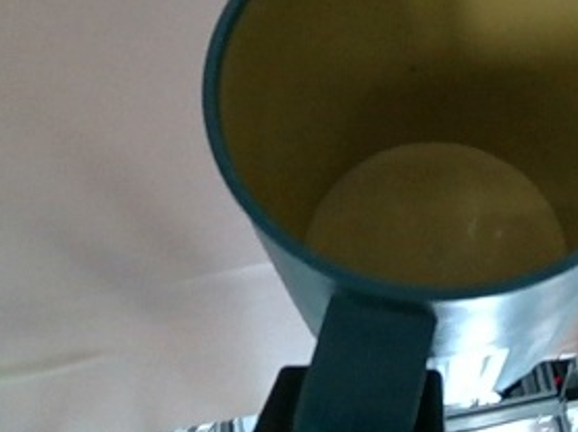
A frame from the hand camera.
What depth would a depth sensor at the camera report for the cup at pixel x=443, y=152?
A: 222 millimetres B: 123 millimetres
A
Can you tell how far the point at x=300, y=127 is from the camera?
A: 123 millimetres B: 298 millimetres C: 191 millimetres D: 464 millimetres
C
Who is nearer to the camera, the point at x=358, y=55 or the point at x=84, y=308?
A: the point at x=358, y=55 B: the point at x=84, y=308
A
What's the range from the camera to the point at x=73, y=119?
A: 699 millimetres B: 445 millimetres C: 1099 millimetres D: 283 millimetres
A
